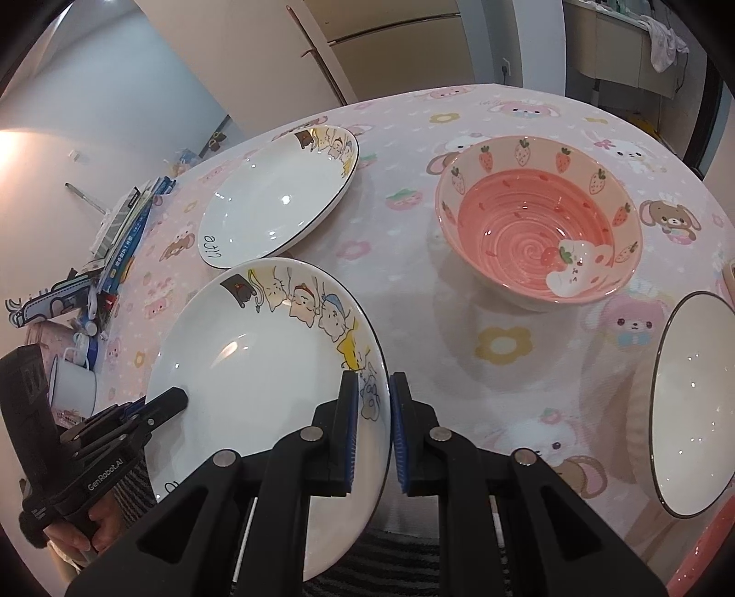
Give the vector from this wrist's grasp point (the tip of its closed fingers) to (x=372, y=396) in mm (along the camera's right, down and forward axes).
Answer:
(2, 2, -11)

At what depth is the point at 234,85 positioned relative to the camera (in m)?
1.187

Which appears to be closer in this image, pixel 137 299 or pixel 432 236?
pixel 432 236

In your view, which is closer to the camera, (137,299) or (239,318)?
(239,318)

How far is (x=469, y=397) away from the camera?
15.3cm

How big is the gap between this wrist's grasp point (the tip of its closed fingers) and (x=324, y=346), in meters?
0.042

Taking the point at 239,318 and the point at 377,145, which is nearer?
the point at 239,318

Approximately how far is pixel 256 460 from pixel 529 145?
0.223 metres

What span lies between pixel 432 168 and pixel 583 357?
0.204 m

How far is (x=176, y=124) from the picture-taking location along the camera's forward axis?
6.686 ft

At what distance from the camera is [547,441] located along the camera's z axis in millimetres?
125

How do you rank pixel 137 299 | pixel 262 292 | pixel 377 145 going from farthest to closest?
pixel 137 299 > pixel 377 145 > pixel 262 292

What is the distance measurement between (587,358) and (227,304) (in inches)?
9.91

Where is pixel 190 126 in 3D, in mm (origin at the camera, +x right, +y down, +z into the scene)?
(-1965, -2007, 2219)

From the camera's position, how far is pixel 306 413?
156 millimetres

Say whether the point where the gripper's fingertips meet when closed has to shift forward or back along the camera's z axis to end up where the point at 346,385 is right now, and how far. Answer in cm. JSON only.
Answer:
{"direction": "back", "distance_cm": 1.9}

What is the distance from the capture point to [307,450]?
73 millimetres

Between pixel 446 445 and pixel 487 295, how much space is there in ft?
0.411

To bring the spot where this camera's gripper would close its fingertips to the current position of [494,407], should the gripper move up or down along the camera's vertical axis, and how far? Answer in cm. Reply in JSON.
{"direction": "down", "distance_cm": 2.3}

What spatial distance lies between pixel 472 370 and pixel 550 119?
299 millimetres

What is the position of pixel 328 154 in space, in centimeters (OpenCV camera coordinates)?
(-4.3, -17.3, 28.8)

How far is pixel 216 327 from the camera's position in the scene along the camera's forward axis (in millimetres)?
198

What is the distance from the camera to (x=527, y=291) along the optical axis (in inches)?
4.20

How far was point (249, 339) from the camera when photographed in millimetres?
193

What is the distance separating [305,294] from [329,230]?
10.1cm

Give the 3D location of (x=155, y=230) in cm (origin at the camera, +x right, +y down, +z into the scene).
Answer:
(-42.0, -15.1, 43.1)

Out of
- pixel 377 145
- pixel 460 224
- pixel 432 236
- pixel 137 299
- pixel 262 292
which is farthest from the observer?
pixel 137 299
